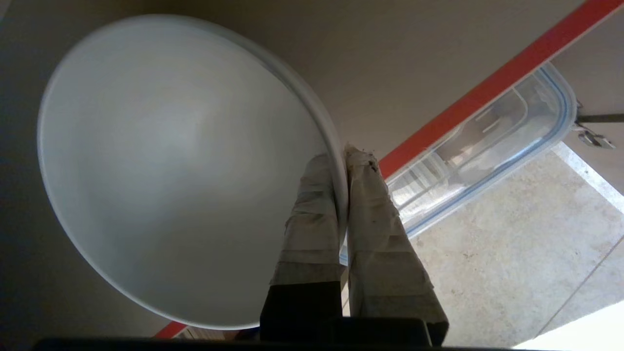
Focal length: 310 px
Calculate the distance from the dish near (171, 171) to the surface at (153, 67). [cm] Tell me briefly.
Roughly 5.1 centimetres in a straight line.
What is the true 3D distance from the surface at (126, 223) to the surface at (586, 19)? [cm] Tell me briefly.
Approximately 21.8 centimetres.
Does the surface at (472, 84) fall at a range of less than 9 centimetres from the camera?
no
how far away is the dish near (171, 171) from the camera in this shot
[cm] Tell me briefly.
Maybe 15.7 centimetres.
